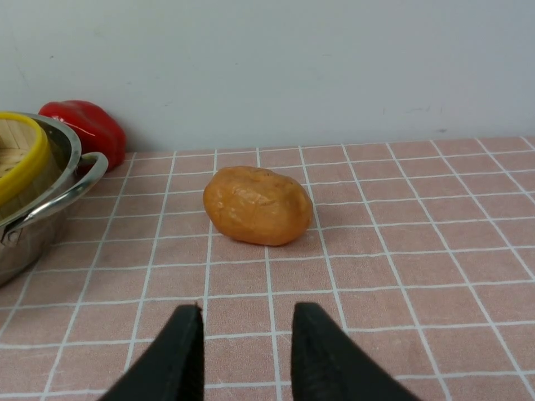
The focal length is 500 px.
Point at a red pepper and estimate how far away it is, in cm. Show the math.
Location: (98, 130)
Edge pixels: (59, 102), (124, 158)
Span in the image = sqrt((124 - 59)^2 + (158 - 102)^2) = 86 px
Physical span ≈ 8.7 cm
Distance from the camera = focal length * physical span / span in the image = 500 * 8.7 / 86 = 50.6 cm
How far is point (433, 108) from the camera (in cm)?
54.4
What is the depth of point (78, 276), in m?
0.405
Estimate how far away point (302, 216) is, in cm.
38.8
